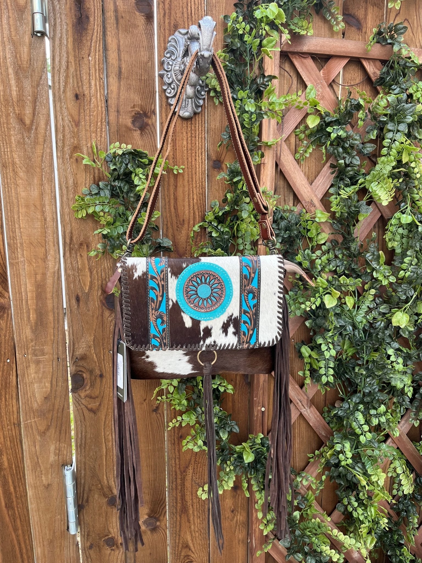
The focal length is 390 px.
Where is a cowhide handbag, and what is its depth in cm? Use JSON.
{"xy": [203, 332], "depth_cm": 65.4}
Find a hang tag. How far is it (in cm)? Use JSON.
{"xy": [121, 371], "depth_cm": 67.4}
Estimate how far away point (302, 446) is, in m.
0.968
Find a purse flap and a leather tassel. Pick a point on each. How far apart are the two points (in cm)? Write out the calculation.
Purse flap: pixel (202, 302), depth: about 64.8 cm
Leather tassel: pixel (126, 452), depth: about 68.5 cm
Difference in the image plane: about 29.7 cm
Depth difference = 68.5 - 64.8 = 3.7 cm
Distance = sqrt(difference in the image plane^2 + depth difference^2) = sqrt(29.7^2 + 3.7^2) = 29.9 cm
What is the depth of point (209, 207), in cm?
87.1
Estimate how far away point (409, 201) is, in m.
0.890
